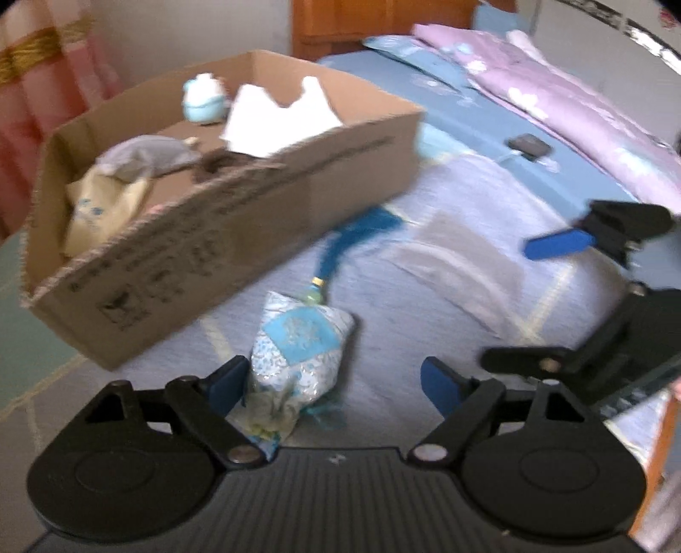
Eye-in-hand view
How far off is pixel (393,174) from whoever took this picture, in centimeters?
Around 21.2 cm
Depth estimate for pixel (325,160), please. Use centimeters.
Around 15.8 cm
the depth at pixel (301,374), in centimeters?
Around 13.2 cm
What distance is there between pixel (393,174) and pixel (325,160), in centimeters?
Around 7.2 cm
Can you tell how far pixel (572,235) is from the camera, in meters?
Around 0.174 m
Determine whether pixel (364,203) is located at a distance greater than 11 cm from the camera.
Yes
